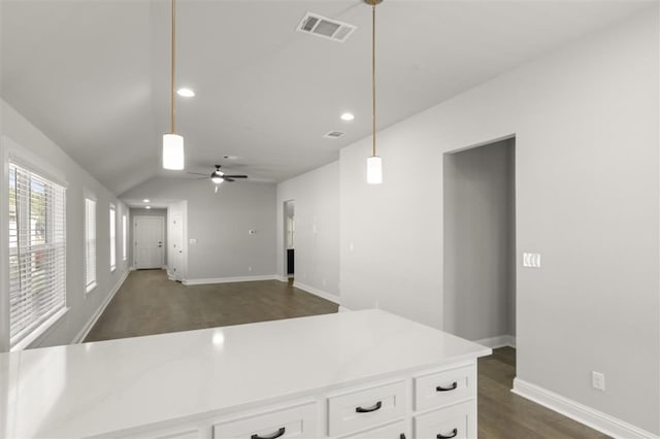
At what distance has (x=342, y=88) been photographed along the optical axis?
142 inches

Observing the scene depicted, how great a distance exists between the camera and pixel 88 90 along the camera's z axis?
2.75 meters

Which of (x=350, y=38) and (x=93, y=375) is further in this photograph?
(x=350, y=38)

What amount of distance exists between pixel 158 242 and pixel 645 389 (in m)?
14.9

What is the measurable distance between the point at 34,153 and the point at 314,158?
4573 mm

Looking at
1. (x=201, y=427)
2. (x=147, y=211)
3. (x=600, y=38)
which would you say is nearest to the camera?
(x=201, y=427)

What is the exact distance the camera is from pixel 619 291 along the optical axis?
251 centimetres

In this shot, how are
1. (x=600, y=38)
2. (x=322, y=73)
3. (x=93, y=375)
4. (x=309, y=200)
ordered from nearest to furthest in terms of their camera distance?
(x=93, y=375)
(x=600, y=38)
(x=322, y=73)
(x=309, y=200)

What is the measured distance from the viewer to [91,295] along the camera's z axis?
18.3 feet

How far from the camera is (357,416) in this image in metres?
1.49

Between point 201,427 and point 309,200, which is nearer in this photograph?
point 201,427

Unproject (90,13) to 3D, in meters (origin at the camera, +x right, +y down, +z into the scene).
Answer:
(-1.24, -1.06, 1.92)

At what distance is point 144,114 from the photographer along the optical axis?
4.08m

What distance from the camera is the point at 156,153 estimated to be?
6312mm

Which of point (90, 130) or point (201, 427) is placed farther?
point (90, 130)

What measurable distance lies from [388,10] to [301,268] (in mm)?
7109

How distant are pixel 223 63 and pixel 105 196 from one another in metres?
5.35

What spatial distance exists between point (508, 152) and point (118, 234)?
29.1ft

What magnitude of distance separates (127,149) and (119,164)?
2.10ft

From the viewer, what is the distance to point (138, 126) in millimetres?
4359

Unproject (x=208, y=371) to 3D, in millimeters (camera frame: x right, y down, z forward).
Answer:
(-489, 614, 1498)

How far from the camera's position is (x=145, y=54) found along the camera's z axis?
270cm

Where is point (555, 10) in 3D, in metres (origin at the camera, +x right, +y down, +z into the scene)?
(1.44, -1.34, 2.38)
